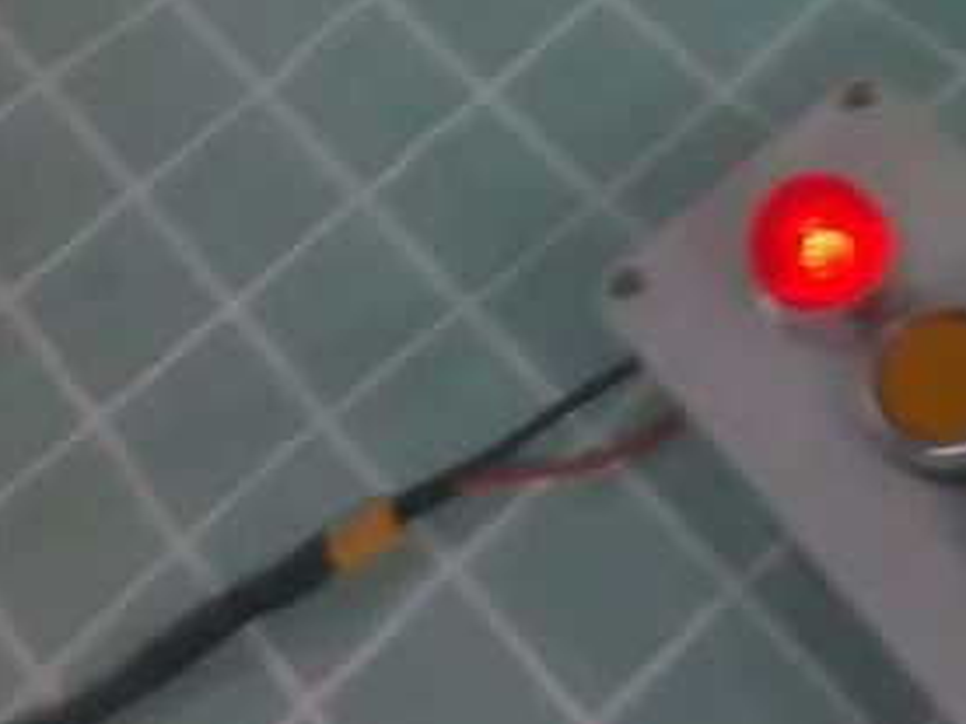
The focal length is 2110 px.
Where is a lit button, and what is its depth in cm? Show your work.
Position in the image: (820, 246)
Edges: (768, 194), (869, 295)
Size in pixels = sqrt((869 - 768)^2 + (295 - 194)^2) = 143 px
Actual size: about 2.6 cm
Distance from the camera = focal length * actual size / size in pixels = 2110 * 2.6 / 143 = 38.4 cm
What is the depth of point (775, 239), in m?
0.383
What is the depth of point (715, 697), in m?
0.422
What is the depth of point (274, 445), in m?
0.483
